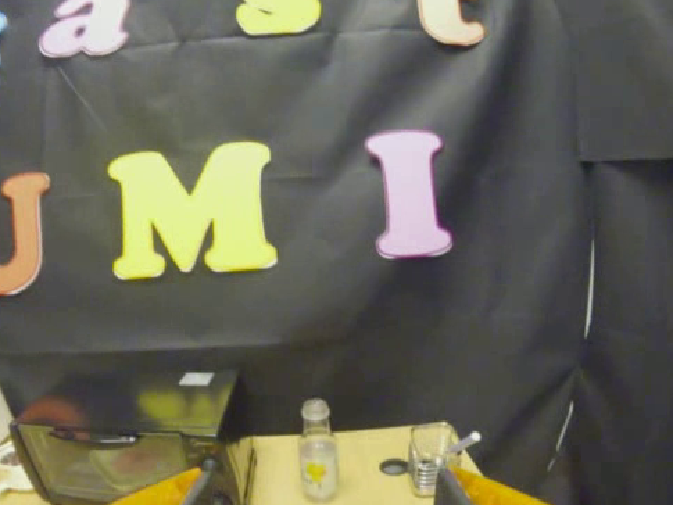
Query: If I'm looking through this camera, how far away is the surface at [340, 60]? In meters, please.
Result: 0.920 meters
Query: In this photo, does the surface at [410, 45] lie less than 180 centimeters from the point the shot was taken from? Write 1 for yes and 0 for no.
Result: 1
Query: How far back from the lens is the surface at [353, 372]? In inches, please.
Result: 36.9 inches
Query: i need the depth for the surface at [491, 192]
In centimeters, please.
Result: 95.3 centimeters
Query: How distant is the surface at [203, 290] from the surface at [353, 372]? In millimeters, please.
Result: 382 millimeters
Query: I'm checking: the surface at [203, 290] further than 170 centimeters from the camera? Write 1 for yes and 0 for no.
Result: 0
